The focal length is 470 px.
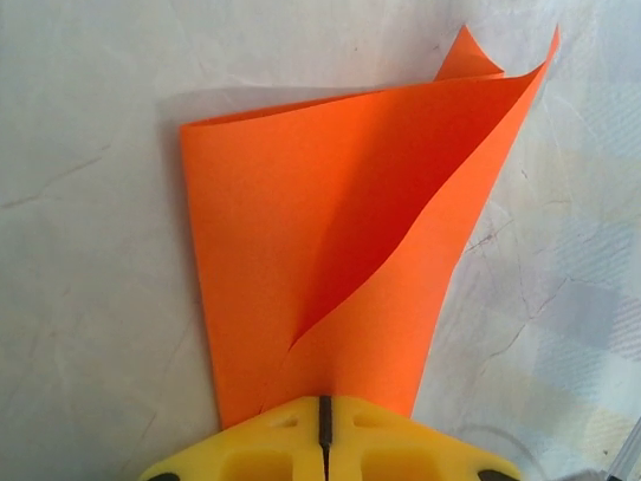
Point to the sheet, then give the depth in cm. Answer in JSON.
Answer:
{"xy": [306, 222], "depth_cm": 7.6}

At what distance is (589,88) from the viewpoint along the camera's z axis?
0.513 feet

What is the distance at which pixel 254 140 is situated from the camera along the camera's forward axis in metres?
0.066

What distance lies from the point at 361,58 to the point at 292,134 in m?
0.021

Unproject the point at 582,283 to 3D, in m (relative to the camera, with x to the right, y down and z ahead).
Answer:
(0.118, 0.019, 0.207)

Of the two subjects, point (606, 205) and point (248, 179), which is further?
point (606, 205)

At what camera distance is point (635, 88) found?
0.193 metres

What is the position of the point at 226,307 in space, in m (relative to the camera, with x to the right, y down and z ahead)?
(-0.014, 0.010, 0.071)

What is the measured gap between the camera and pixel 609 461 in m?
0.406

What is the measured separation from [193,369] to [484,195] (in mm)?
81

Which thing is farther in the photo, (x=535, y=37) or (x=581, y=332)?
(x=581, y=332)

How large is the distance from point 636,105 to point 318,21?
19.1cm

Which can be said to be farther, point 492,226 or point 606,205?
point 606,205

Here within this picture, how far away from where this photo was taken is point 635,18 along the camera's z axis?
0.564 feet

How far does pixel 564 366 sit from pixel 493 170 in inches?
6.11

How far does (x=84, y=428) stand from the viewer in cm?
6.0

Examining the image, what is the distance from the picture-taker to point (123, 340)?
2.42 inches

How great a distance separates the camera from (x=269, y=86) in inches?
2.67
